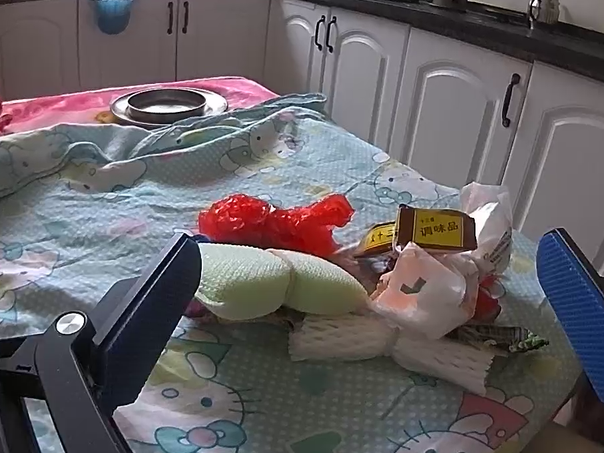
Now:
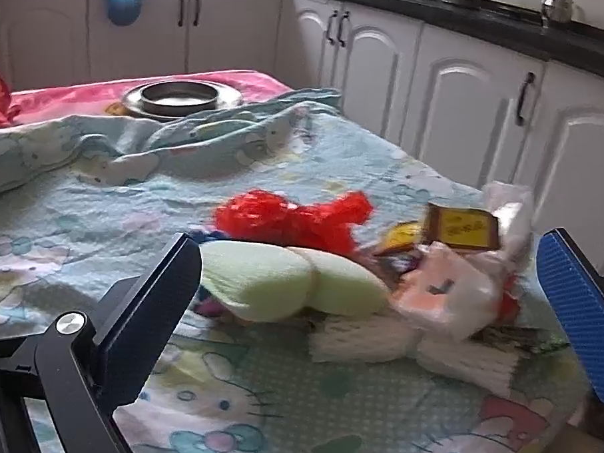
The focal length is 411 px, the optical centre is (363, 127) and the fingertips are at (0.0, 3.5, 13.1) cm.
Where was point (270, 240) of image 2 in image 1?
[251, 242]
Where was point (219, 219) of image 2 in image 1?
[202, 223]
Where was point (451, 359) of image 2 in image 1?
[427, 357]
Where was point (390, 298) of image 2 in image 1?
[367, 298]
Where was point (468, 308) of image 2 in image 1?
[440, 306]
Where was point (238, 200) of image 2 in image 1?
[220, 205]
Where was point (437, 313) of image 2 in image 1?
[410, 312]
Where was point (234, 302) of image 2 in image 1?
[213, 302]
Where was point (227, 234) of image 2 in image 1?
[209, 237]
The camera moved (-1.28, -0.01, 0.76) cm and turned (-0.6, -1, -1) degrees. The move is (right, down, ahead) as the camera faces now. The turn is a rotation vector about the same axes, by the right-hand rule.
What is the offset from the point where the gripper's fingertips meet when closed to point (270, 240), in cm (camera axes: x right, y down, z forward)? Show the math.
Same point in image 1: (251, 242)
Lens distortion: too large to triangulate
Estimated depth ≈ 31.1 cm
Right of the camera ≈ -7.4 cm
Down from the camera ≈ 8.9 cm
From the fingertips = (right, down, depth) - fingertips = (-7.4, 8.9, 31.1) - (0.0, 3.5, 13.1) = (-7.4, 5.4, 18.0) cm
Is that point where the fingertips would close? no
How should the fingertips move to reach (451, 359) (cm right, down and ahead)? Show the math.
Same point in image 1: (427, 357)
Lens distortion: too large to triangulate
Estimated depth ≈ 23.5 cm
Right of the camera ≈ 5.8 cm
Down from the camera ≈ 15.3 cm
From the fingertips = (right, down, depth) - fingertips = (5.8, 15.3, 23.5) - (0.0, 3.5, 13.1) = (5.8, 11.8, 10.4) cm
Is that point where the fingertips would close? no
